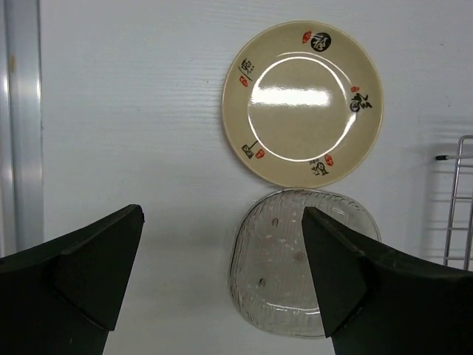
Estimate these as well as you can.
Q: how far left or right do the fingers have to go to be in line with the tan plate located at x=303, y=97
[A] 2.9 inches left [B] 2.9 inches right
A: B
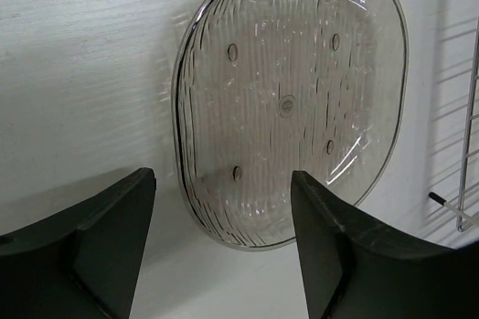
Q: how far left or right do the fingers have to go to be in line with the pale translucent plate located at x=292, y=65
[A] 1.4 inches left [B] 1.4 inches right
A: B
